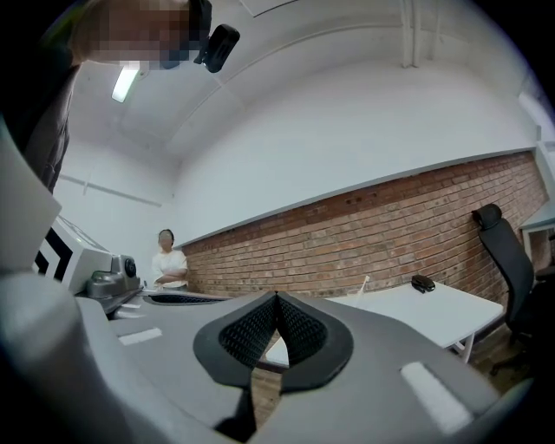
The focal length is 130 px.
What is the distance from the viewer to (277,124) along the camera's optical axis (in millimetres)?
1101

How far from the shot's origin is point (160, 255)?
1.168m

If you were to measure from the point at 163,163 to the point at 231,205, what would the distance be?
214.2 cm

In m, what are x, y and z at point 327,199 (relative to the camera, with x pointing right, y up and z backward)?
(0.355, 0.163, -0.914)

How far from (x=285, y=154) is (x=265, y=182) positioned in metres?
0.278

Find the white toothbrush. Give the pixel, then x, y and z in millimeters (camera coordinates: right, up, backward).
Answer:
(363, 285), at (402, -299, -520)

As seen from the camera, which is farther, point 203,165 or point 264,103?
point 203,165

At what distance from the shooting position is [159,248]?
1229 mm

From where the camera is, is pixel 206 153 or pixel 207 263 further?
pixel 206 153

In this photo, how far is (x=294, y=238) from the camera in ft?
3.190

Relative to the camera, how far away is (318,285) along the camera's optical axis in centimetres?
82.0

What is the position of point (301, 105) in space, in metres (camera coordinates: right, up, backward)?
(0.223, 1.148, -1.025)

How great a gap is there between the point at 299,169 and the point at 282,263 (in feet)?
2.326

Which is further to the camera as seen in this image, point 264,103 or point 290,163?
point 264,103

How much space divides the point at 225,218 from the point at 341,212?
978 mm

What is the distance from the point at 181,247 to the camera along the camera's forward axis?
1.701 metres

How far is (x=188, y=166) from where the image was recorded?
1.871 metres

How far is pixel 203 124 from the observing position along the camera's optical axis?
1633mm
